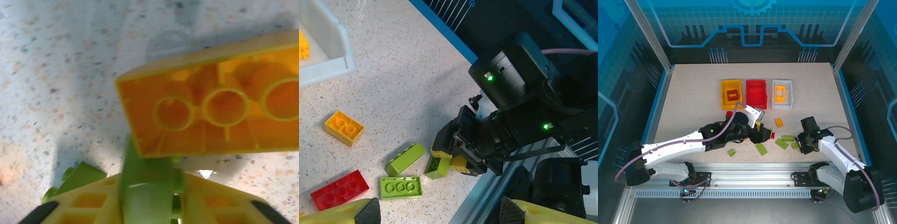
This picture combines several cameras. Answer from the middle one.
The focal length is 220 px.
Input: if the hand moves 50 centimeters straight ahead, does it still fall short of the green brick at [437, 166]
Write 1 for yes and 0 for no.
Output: 0
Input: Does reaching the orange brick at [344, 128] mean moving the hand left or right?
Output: Left
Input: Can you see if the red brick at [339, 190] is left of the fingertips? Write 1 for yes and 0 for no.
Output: 1
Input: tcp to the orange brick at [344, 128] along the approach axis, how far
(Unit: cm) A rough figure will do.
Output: 22 centimeters
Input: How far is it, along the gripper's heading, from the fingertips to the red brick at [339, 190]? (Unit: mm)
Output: 141 millimeters
